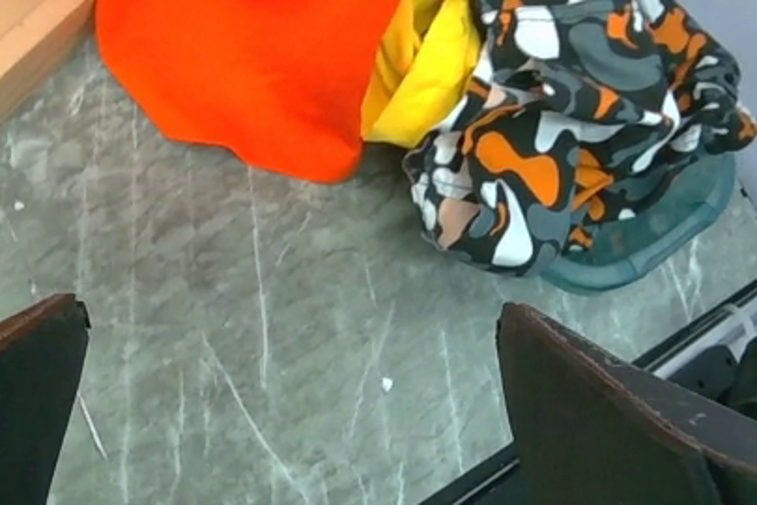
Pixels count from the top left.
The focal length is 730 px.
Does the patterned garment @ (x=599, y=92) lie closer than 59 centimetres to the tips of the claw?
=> yep
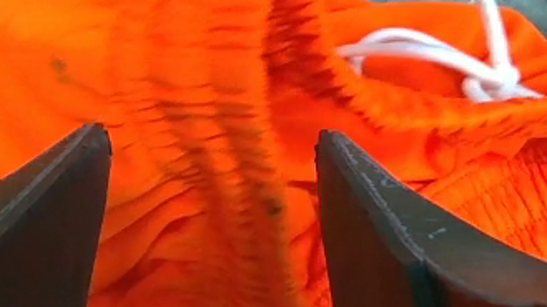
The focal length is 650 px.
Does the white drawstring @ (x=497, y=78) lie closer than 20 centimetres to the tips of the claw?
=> yep
